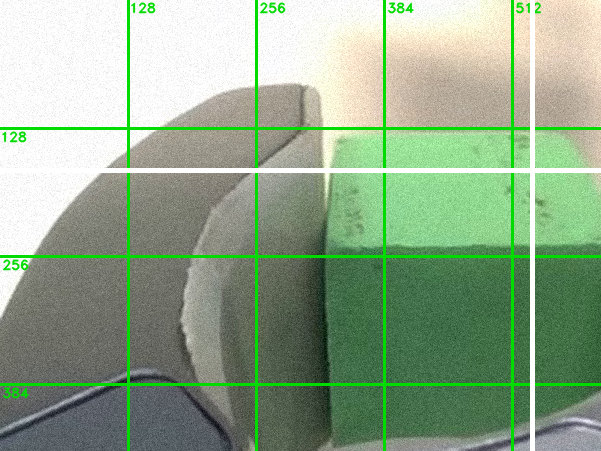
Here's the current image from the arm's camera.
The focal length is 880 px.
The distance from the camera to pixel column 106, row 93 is 241 mm.
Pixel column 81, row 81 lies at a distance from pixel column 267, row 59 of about 52 mm.
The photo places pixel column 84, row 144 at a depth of 249 mm.
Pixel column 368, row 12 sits 224 mm from the camera.
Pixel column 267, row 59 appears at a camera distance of 232 mm.
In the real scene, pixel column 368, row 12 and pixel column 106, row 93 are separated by 75 mm, point to point.
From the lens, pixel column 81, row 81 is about 240 mm away.
